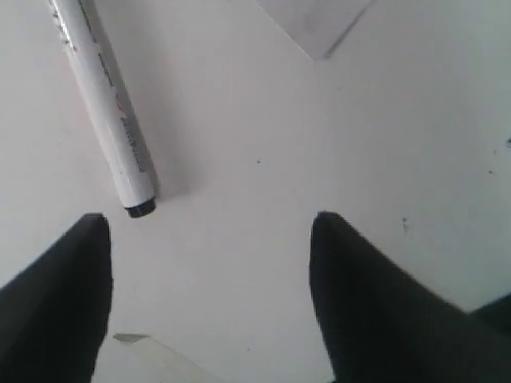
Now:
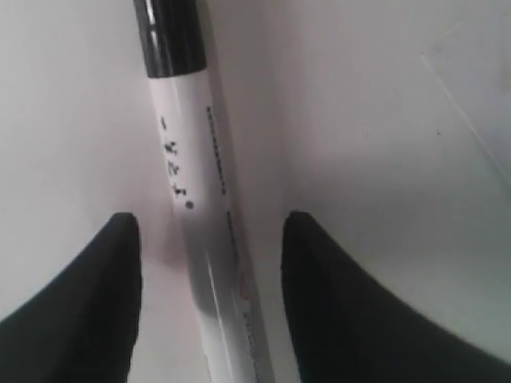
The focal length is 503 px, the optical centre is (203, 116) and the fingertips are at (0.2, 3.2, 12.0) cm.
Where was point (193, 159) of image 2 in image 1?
[70, 19]
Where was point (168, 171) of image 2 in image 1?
[58, 31]
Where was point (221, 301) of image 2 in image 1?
[105, 109]
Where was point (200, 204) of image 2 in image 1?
[80, 47]
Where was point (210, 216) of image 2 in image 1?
[88, 55]
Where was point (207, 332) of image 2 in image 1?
[100, 130]
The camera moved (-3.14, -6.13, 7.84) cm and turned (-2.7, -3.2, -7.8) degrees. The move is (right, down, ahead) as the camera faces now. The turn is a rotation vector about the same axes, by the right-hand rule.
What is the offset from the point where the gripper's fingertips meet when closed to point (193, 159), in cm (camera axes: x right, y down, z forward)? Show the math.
Same point in image 1: (70, 19)
Lens distortion: small
With the camera's turn undone = (70, 19) rotated by (2.7, 3.2, 7.8) degrees = (114, -20)
Parallax in y = -20 - 159 = -179 px
Pixels from centre = -20 - 116 = -136 px
Depth = (focal length × move down - pixels from centre × move ahead) / parallax = (503 × (-6.13) - (-136) × 7.84) / (-179) = (-3083.39 - (-1066.24)) / (-179) = -2017.15 / (-179) = 11.3 cm
Right of the camera = (x - centre x) × depth / focal length = (193 - 203) × 11.3 / 503 = -0.2 cm
Down from the camera = (y - centre y) × depth / focal length = (159 - 116) × 11.3 / 503 = 1.0 cm
From the fingertips = (right, down, depth) - fingertips = (-0.2, 1.0, 11.3) - (0.2, 3.2, 12.0) = (-0.4, -2.2, -0.7) cm
Would the fingertips close on that exact spot? no
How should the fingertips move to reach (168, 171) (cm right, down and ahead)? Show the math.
Same point in image 1: (58, 31)
Lens distortion: small
With the camera's turn undone = (58, 31) rotated by (2.7, 3.2, 7.8) degrees = (101, -9)
Parallax in y = -9 - 171 = -180 px
Pixels from centre = -9 - 116 = -125 px
Depth = (focal length × move down - pixels from centre × move ahead) / parallax = (503 × (-6.13) - (-125) × 7.84) / (-180) = (-3083.39 - (-980)) / (-180) = -2103.39 / (-180) = 11.7 cm
Right of the camera = (x - centre x) × depth / focal length = (168 - 203) × 11.7 / 503 = -0.8 cm
Down from the camera = (y - centre y) × depth / focal length = (171 - 116) × 11.7 / 503 = 1.3 cm
From the fingertips = (right, down, depth) - fingertips = (-0.8, 1.3, 11.7) - (0.2, 3.2, 12.0) = (-1.0, -1.9, -0.3) cm
Would the fingertips close on that exact spot? no
